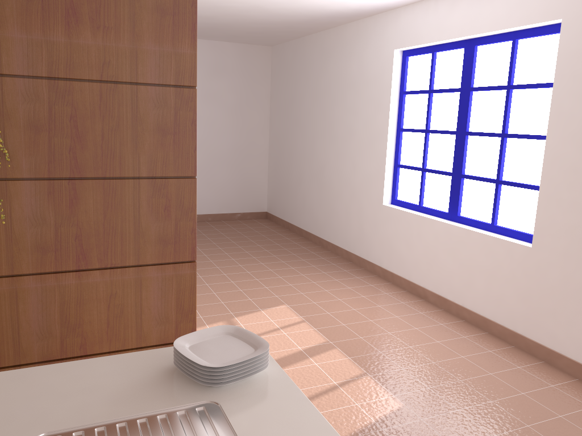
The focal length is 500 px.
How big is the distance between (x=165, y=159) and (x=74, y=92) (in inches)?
17.8

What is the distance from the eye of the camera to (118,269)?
225 cm

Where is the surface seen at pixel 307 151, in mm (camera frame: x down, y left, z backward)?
(-834, -209, -6294)

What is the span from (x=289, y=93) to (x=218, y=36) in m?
1.16

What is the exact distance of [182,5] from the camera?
215 centimetres

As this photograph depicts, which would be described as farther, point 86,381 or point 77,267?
point 77,267

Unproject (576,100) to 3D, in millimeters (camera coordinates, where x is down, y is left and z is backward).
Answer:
(-699, -1697, -3001)

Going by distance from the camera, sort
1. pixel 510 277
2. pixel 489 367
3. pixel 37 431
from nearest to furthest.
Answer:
pixel 37 431 < pixel 489 367 < pixel 510 277

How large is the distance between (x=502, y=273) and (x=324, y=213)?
2.68 metres

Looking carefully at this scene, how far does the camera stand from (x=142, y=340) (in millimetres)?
2355

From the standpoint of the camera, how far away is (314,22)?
5315mm

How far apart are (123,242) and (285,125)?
4884 mm

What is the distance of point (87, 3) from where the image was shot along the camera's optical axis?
1999 millimetres

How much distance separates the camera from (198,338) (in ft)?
4.64

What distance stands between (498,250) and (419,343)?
87 cm

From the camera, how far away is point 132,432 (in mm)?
1094

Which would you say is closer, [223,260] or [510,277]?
[510,277]

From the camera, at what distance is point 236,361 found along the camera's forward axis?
128 cm

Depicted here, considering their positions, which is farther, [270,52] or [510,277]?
[270,52]

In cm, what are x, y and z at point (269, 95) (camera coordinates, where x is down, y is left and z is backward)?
(-179, 32, -732)

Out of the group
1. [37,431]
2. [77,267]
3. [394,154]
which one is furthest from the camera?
[394,154]

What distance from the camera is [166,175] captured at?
88.7 inches

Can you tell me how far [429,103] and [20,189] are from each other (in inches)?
132
